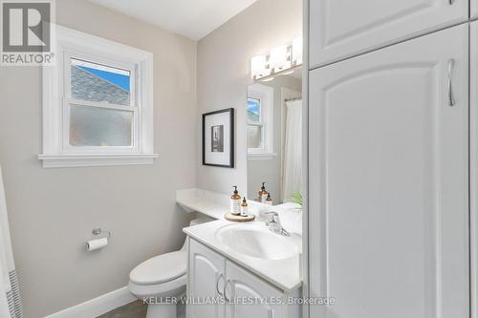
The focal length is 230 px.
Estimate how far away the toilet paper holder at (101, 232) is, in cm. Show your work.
Endpoints: (91, 232), (110, 233)
Real size ≈ 15.7 cm
Apparent size = √((110 - 91)² + (233 - 232)²) = 19 px
Depth = focal length · real size / apparent size = 230 · 15.7 / 19 = 190.1 cm
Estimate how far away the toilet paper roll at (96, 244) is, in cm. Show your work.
Endpoints: (86, 246), (108, 241)
Real size ≈ 17.5 cm
Apparent size = √((108 - 86)² + (246 - 241)²) = 23 px
Depth = focal length · real size / apparent size = 230 · 17.5 / 23 = 175.0 cm
